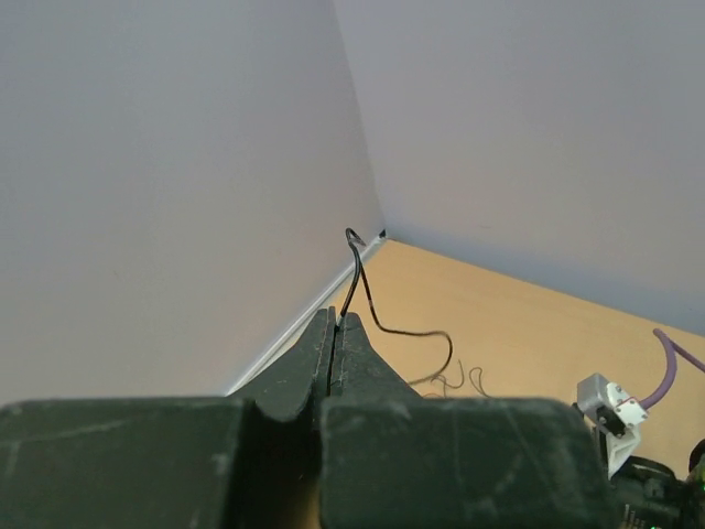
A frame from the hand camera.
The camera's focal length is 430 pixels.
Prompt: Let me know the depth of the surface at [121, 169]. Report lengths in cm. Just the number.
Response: 53.5

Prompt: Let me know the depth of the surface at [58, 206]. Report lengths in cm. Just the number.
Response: 49.3

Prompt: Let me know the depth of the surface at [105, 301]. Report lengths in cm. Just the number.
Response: 57.0

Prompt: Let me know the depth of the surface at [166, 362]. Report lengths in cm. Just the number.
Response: 67.8

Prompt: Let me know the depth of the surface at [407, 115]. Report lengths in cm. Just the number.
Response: 79.7

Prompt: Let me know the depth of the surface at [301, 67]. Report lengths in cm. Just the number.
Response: 70.6

